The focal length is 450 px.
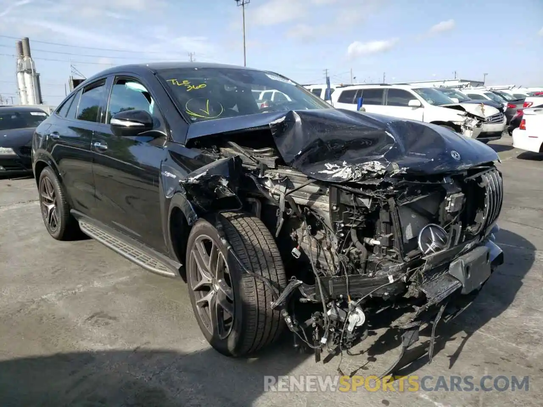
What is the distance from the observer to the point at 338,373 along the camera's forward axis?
2.67m

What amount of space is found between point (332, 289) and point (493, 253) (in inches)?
52.3

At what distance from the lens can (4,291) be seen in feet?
12.9

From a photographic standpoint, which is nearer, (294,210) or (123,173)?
(294,210)

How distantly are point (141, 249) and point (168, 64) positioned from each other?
1587 mm

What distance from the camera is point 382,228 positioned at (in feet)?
7.97

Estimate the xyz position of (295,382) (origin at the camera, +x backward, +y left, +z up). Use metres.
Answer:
(-2.61, -0.14, -1.03)

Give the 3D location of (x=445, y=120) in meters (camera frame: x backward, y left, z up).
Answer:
(-11.58, -4.44, 2.13)

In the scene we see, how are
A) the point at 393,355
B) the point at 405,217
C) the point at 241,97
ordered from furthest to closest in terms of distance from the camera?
the point at 241,97
the point at 393,355
the point at 405,217

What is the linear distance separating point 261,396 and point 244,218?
101 cm

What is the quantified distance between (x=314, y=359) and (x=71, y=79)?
13.9 m

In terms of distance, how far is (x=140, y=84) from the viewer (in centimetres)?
365

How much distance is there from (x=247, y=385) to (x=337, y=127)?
1.58 meters

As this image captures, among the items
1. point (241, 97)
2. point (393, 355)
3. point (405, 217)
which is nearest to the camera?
point (405, 217)

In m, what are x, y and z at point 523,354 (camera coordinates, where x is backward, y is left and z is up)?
(-2.86, -1.59, -0.95)

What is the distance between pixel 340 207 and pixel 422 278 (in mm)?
575

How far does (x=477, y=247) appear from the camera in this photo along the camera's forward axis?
2.76 meters

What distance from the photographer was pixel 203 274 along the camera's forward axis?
9.66 feet

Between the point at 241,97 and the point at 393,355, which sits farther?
the point at 241,97

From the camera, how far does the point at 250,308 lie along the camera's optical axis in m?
2.56

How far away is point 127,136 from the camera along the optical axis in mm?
3604

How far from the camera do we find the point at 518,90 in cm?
3572
